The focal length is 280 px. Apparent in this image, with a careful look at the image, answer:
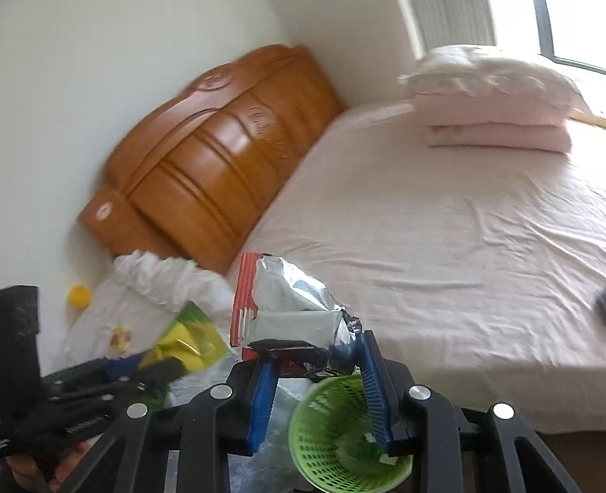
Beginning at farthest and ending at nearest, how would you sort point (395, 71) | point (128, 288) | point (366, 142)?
point (395, 71)
point (366, 142)
point (128, 288)

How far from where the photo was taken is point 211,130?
0.953m

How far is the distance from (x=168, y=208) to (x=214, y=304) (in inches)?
20.63

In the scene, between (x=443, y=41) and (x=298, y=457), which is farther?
(x=443, y=41)

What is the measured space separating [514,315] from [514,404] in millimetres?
199

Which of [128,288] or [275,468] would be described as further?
[128,288]

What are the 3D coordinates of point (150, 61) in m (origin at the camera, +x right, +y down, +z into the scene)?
(-0.595, -0.722, 0.802)

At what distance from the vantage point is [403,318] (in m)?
0.598

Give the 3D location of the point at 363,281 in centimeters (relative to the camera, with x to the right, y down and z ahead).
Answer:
(15.5, 8.9, 71.7)

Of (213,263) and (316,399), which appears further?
(213,263)

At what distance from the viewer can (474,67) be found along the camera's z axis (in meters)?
0.727

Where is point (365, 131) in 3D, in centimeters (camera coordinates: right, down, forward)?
(29.9, -56.6, 129.0)

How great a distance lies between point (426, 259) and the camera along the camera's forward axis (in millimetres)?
682

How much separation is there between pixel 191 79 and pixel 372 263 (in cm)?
100.8

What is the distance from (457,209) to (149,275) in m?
0.839

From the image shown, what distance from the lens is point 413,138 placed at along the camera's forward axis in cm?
109.9

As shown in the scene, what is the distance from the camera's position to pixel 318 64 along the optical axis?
1.481 metres

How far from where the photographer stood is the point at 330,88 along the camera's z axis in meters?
1.519

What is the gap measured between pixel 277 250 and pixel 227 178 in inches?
12.63

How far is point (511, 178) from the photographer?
742mm

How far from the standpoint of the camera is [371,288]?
692 mm

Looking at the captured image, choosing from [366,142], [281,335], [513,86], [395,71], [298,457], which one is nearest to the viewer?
[281,335]

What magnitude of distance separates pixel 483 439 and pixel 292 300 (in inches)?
3.40
